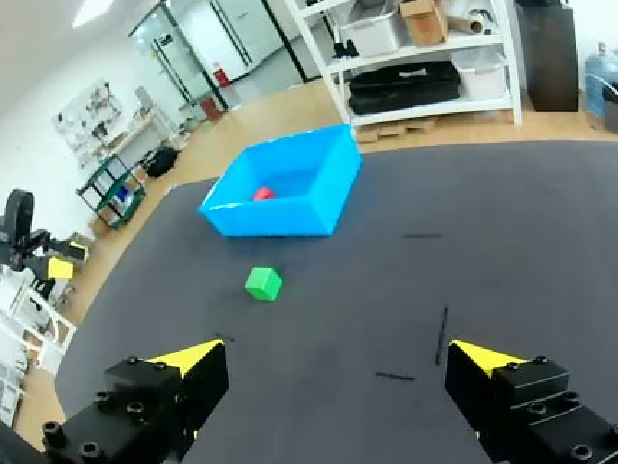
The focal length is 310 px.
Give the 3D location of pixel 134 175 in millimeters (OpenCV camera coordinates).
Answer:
(-2564, -832, 3888)

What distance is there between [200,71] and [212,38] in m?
0.540

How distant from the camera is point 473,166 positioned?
368 mm

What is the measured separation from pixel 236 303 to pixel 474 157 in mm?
390

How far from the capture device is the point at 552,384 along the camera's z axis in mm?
60

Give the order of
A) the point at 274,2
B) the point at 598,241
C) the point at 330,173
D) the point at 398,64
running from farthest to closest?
1. the point at 274,2
2. the point at 398,64
3. the point at 330,173
4. the point at 598,241

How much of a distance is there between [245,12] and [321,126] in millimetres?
2277

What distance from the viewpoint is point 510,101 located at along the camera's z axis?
1.342 meters

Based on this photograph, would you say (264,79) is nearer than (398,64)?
No

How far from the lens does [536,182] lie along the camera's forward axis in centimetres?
29.9

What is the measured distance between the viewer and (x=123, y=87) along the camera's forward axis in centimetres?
385.3

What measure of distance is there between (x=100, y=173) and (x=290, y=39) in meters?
2.964

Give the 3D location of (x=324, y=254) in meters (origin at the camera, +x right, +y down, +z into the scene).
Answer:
(0.020, 0.028, 0.388)

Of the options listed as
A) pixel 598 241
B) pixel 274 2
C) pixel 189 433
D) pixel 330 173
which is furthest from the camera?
pixel 274 2

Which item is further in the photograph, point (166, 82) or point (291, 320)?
point (166, 82)

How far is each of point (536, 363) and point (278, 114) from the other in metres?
3.236

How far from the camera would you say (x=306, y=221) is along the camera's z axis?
1.289 ft

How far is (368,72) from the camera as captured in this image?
1852mm

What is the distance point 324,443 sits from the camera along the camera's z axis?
0.226 m

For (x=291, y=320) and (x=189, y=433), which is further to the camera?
(x=291, y=320)

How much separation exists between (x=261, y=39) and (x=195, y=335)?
3987mm

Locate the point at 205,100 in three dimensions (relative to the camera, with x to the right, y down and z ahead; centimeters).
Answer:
(-156.8, -192.7, 402.6)

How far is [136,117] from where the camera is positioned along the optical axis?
4.130m
